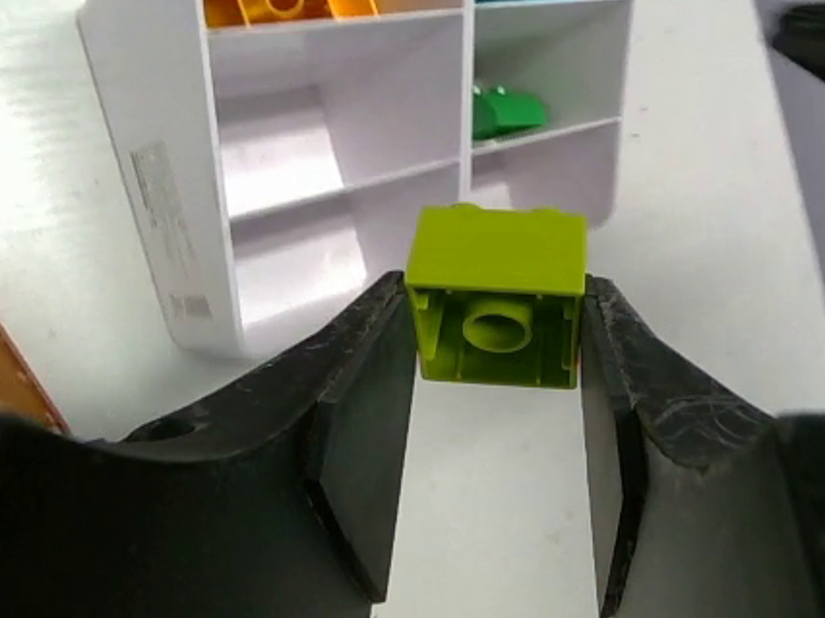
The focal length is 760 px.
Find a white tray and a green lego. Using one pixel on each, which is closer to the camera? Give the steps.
White tray: pixel (283, 152), depth: about 33.4 cm
Green lego: pixel (494, 278), depth: about 13.4 cm
Depths: 13.4 < 33.4
Closer to the camera: green lego
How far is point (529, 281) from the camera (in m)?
0.13
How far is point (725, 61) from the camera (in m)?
0.58
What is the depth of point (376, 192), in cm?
32.8
